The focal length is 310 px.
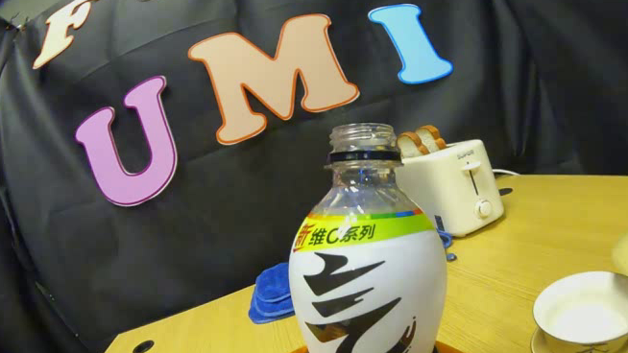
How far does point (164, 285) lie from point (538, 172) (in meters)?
1.163

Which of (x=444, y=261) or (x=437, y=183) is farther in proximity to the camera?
(x=437, y=183)

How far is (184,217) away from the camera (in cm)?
65.0

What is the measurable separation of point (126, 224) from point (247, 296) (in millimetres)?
349

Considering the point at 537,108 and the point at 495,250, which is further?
the point at 537,108

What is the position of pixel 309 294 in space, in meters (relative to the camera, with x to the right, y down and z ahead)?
(-0.002, 0.041, 0.089)

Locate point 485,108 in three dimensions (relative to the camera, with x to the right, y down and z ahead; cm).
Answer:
(48.4, -24.2, 77.7)

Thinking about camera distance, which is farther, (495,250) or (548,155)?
(548,155)

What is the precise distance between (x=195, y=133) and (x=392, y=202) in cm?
64.7

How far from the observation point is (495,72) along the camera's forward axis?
2.600 ft

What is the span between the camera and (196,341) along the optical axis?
42.0 cm

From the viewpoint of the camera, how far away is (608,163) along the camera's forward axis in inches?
23.88

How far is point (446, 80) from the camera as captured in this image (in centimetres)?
77.9

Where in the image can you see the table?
[621, 200]

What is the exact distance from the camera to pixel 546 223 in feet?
1.298

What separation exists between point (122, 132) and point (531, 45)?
1203 millimetres

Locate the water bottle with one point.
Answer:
[369, 296]

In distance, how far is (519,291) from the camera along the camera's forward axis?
0.860ft

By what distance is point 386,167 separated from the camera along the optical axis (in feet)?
0.348
